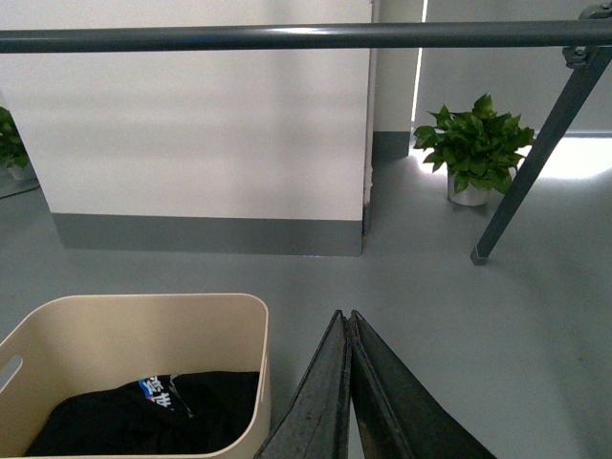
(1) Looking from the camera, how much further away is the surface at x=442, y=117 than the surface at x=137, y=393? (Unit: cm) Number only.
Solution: 69.8
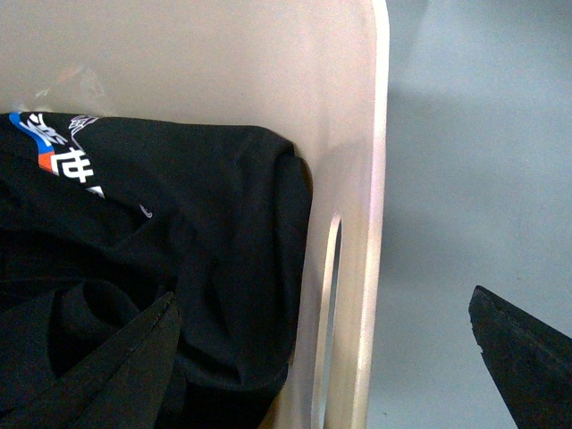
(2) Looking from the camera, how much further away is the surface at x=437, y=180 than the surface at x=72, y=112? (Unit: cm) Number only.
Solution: 6.1
